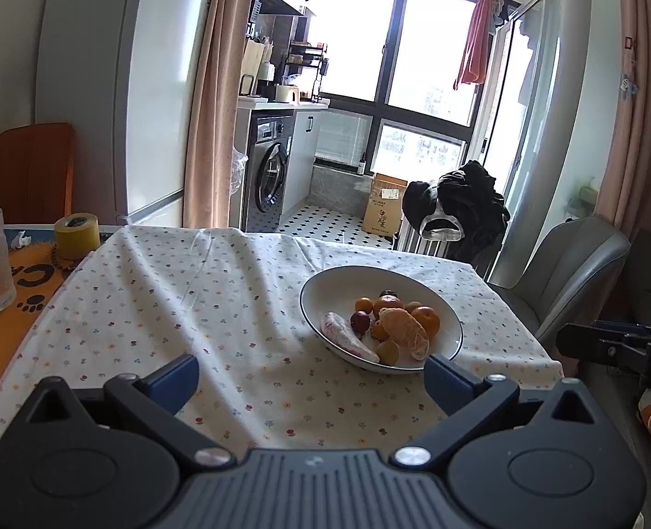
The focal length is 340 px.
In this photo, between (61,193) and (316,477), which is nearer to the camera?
(316,477)

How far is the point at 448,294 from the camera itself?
1.815 ft

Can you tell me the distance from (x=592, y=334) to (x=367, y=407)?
22.8 cm

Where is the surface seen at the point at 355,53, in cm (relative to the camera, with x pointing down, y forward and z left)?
(-182.6, 255.0, -27.6)

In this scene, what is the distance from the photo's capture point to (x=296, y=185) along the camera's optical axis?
8.628ft

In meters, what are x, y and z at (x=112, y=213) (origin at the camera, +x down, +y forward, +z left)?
(-0.167, 0.924, 0.672)

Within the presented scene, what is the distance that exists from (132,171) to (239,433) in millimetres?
937

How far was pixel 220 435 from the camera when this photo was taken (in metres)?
0.259

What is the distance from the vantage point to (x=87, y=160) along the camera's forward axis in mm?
863

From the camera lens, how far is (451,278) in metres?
0.610

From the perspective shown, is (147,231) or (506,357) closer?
(506,357)

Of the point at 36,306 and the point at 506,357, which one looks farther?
the point at 506,357

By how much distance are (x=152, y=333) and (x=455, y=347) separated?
35.0cm

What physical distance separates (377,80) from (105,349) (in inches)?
114.74

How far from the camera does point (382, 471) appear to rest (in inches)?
2.10

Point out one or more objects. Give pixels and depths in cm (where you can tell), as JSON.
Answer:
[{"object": "peeled citrus fruit", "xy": [406, 330], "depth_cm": 38.6}, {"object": "grey chair", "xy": [569, 272]}, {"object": "yellow tape roll", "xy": [78, 236], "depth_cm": 42.7}, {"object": "pink-white peeled wedge", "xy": [344, 337], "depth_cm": 36.2}, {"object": "white bowl", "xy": [317, 295], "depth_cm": 43.4}, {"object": "flowered tablecloth", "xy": [206, 291], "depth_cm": 43.9}]

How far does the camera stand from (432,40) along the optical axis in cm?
225.6

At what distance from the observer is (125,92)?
2.493 ft
